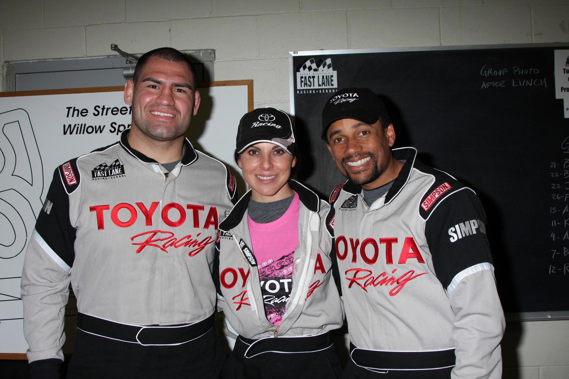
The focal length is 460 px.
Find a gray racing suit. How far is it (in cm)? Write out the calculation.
Pixel: (124, 243)
Endpoints: (25, 318), (225, 168)
Span in the image = √((225 - 25)² + (318 - 168)²) = 250 px
Actual span ≈ 66.7 cm
Distance = focal length × actual span / span in the image = 460 × 66.7 / 250 = 122.7 cm
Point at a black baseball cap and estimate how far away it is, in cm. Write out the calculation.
Pixel: (352, 107)
Endpoints: (322, 113), (383, 101)
Span in the image = √((383 - 322)² + (113 - 101)²) = 62 px
Actual span ≈ 16.3 cm
Distance = focal length × actual span / span in the image = 460 × 16.3 / 62 = 120.9 cm
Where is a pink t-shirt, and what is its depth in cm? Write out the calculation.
Pixel: (276, 258)
Endpoints: (272, 324), (295, 192)
Span in the image = √((295 - 272)² + (324 - 192)²) = 134 px
Actual span ≈ 35.7 cm
Distance = focal length × actual span / span in the image = 460 × 35.7 / 134 = 122.6 cm
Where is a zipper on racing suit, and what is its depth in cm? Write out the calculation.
Pixel: (303, 281)
Endpoints: (263, 328), (311, 212)
Span in the image = √((311 - 263)² + (328 - 212)²) = 126 px
Actual span ≈ 32.3 cm
Distance = focal length × actual span / span in the image = 460 × 32.3 / 126 = 117.9 cm
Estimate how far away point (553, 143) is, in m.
1.732
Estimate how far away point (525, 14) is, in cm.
179.4
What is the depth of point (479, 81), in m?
1.750
